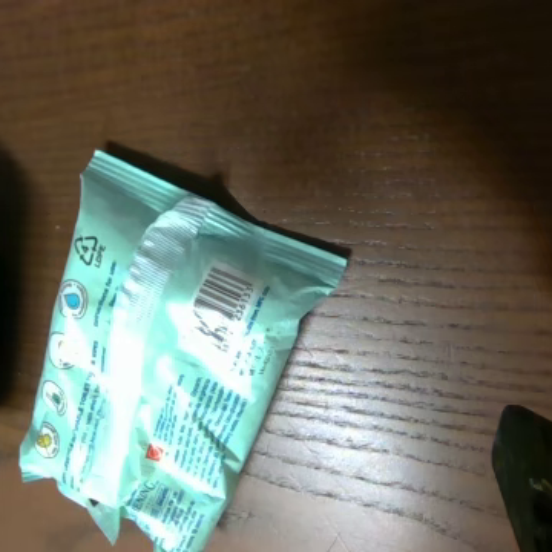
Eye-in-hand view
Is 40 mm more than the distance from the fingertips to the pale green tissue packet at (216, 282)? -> No
